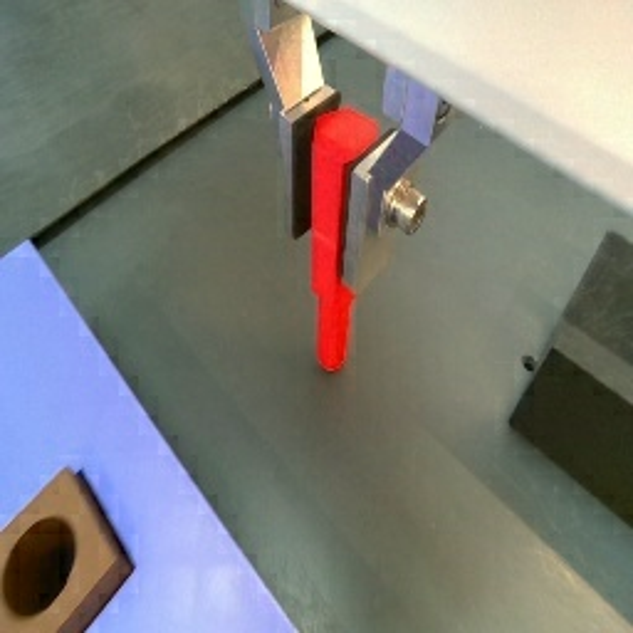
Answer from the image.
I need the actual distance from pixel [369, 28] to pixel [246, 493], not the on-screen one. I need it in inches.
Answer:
5.8 inches.
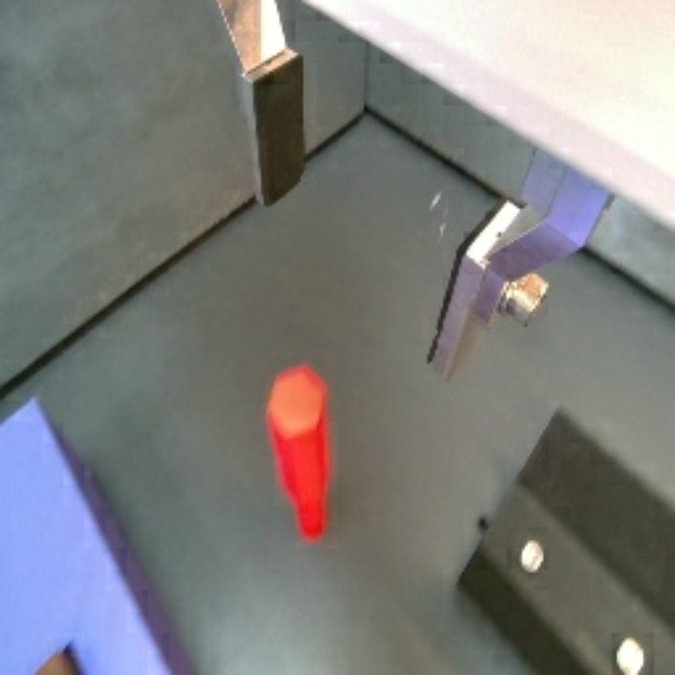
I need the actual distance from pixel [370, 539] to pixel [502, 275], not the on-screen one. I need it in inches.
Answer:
6.3 inches.
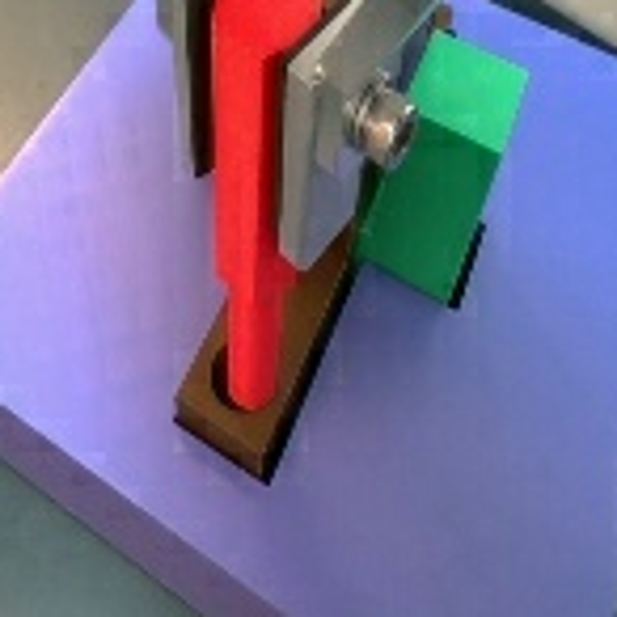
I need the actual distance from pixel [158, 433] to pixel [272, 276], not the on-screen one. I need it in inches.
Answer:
2.4 inches.
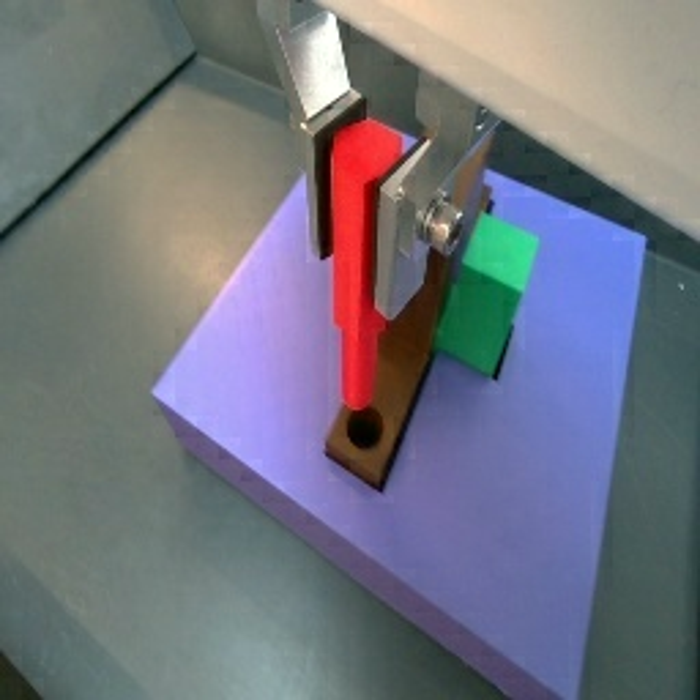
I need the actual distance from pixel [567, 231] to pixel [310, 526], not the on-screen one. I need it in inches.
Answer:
8.7 inches.
